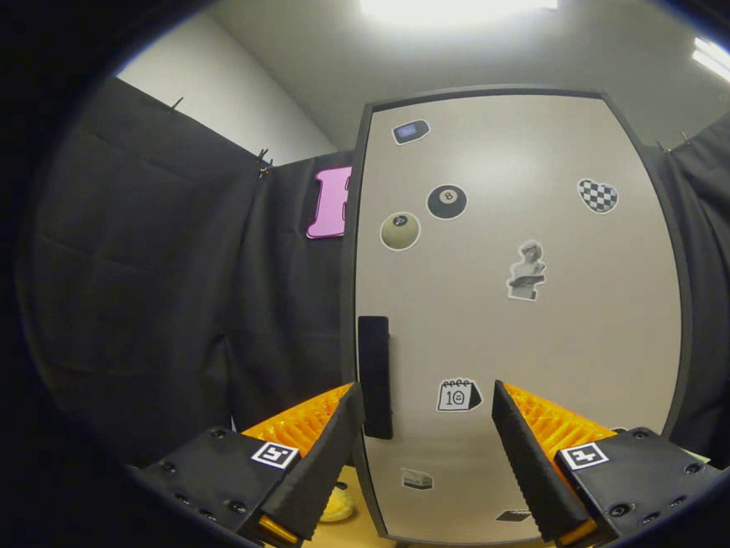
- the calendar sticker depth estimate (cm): 22.5
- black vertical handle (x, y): <375, 376>
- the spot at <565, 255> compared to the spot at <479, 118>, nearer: spot at <565, 255>
